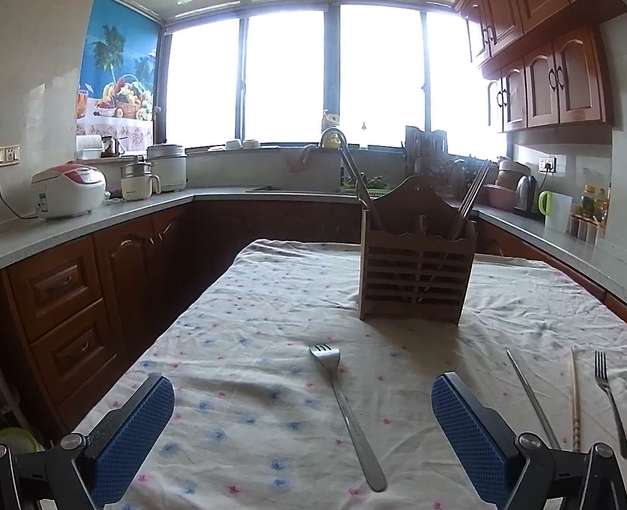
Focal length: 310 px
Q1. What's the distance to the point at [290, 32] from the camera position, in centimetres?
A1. 188.5 centimetres, roughly.

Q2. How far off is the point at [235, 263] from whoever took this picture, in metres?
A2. Roughly 0.599 metres.

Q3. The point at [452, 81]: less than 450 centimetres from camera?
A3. yes

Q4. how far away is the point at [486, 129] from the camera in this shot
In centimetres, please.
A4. I'd estimate 170.9 centimetres.

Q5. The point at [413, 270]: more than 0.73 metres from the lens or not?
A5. no

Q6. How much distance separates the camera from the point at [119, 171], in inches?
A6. 61.4 inches or so.

